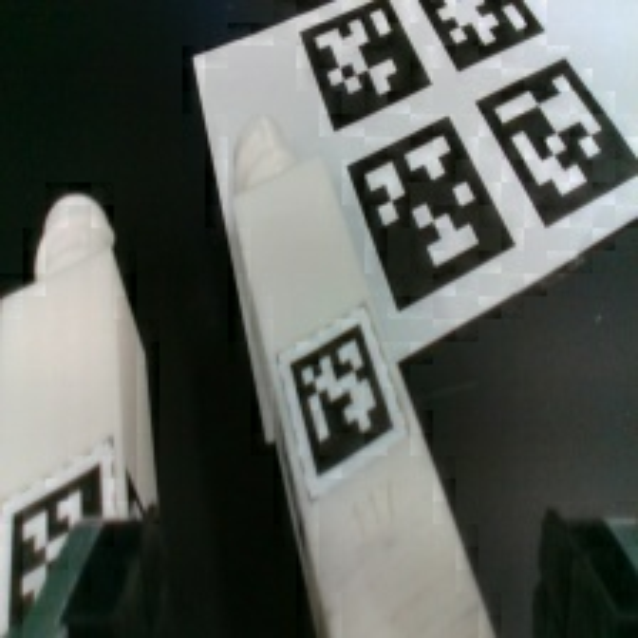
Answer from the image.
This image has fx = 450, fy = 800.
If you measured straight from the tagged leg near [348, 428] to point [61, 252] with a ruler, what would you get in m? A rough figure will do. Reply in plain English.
I get 0.10 m.
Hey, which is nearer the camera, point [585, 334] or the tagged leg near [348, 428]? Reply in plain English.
It looks like the tagged leg near [348, 428] is nearer.
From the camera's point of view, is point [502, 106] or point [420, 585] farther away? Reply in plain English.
Looks like point [502, 106].
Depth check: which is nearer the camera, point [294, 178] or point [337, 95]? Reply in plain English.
Point [294, 178], I think.
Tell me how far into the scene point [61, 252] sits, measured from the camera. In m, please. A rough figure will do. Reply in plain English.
0.14 m from the camera.
